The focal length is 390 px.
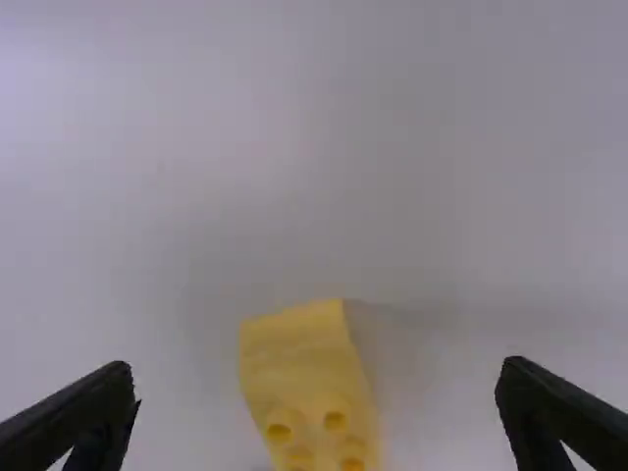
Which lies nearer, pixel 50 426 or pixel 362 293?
pixel 50 426

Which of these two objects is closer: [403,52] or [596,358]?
[403,52]

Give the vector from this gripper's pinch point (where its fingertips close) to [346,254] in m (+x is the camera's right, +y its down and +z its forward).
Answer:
(0.008, -0.031, 0.015)

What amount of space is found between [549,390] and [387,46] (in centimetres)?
8.3

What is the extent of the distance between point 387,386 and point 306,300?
39 millimetres

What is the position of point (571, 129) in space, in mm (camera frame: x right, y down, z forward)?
(64, -28, 95)

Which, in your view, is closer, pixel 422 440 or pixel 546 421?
pixel 546 421

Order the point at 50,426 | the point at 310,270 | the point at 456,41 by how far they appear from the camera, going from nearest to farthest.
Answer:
1. the point at 50,426
2. the point at 456,41
3. the point at 310,270

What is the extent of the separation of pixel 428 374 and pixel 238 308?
63 mm

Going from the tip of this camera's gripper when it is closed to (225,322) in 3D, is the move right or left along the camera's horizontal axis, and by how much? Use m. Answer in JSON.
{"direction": "left", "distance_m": 0.029}

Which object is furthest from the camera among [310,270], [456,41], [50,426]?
[310,270]

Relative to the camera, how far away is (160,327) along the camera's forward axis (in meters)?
0.122

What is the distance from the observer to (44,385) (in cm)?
13.4

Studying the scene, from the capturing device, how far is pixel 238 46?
94 mm

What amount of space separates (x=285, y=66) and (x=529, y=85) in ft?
0.195

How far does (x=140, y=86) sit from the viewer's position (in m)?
0.099

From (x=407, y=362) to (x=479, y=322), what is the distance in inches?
0.98

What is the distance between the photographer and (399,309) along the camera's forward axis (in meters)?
0.114

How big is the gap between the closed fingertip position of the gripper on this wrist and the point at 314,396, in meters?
0.011

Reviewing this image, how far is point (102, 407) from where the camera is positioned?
0.082m

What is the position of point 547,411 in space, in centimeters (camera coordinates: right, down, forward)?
(4.5, 3.4, 7.4)

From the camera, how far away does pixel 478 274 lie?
0.109m

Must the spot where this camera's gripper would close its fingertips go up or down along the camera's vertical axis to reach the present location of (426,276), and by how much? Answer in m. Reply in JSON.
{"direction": "up", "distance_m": 0.024}

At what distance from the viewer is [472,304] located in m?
0.112

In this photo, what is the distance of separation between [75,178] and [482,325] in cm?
12.5

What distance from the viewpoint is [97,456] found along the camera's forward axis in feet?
0.267

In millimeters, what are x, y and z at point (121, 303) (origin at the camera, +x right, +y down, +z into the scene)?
(-61, 20, 121)
